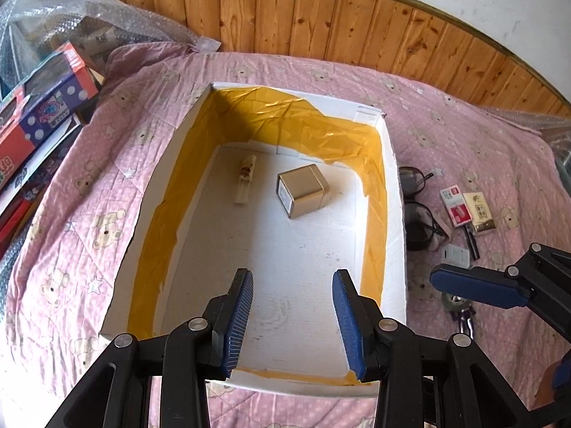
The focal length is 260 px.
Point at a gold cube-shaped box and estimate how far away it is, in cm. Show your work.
Position in the image: (303, 197)
Edges: (278, 199), (326, 181)
Apparent size = √((326 - 278)² + (199 - 181)²) = 51 px
Physical size ≈ 6.4 cm
Depth = focal length × physical size / apparent size = 260 × 6.4 / 51 = 32.6 cm
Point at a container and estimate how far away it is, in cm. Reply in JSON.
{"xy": [395, 201], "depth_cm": 22.4}
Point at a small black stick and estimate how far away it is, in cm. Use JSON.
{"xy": [472, 242], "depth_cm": 33.5}
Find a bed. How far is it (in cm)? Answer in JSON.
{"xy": [480, 135], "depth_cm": 51.0}
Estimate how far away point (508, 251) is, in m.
0.34
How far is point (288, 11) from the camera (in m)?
0.47
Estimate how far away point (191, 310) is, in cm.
26.0
